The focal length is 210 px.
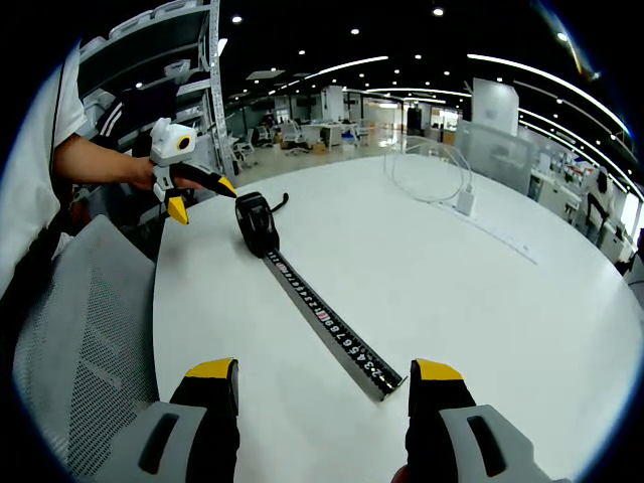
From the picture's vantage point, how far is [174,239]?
0.38 metres

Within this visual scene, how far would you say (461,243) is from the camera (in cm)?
30.7

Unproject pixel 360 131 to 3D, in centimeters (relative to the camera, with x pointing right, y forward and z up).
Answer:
(85.9, 441.5, 297.0)

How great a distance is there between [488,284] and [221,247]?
422 mm

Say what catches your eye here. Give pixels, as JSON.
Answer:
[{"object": "mesh chair", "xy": [85, 321]}]

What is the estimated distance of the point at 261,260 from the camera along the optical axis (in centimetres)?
30.3

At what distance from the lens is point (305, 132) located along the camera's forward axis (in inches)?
171.17

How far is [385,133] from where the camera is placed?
14.517ft

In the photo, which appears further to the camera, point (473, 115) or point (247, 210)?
point (473, 115)

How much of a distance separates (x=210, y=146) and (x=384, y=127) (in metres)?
4.76

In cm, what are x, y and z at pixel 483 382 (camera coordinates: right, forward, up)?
(15.2, 13.4, -12.2)

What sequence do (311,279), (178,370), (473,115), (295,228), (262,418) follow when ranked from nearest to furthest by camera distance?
1. (262,418)
2. (178,370)
3. (311,279)
4. (295,228)
5. (473,115)

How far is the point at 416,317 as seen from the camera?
20.8 centimetres

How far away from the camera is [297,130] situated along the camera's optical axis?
14.315ft

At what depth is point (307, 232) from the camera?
1.149 ft

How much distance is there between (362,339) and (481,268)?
22.2 cm

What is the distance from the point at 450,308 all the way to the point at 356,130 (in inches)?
204.59

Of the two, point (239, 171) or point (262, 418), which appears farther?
point (239, 171)
